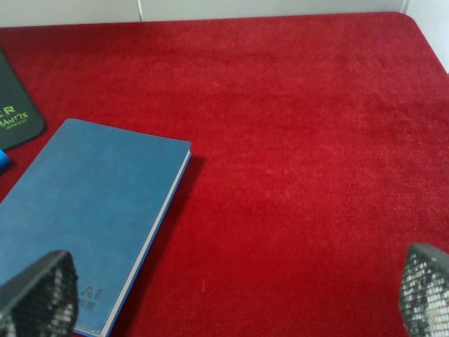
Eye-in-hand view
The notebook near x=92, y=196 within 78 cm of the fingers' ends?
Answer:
Yes
